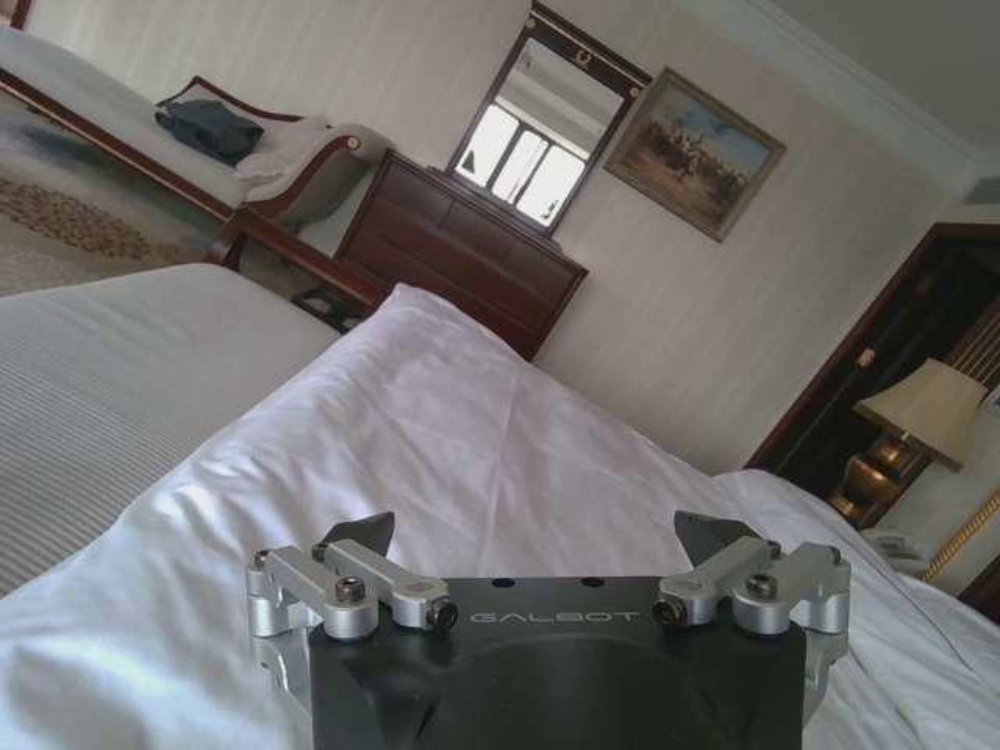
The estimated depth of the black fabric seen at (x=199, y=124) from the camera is 2.86 m.
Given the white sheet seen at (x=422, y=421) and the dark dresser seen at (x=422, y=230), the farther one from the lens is the dark dresser.
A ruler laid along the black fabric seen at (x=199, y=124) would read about 0.44 m.
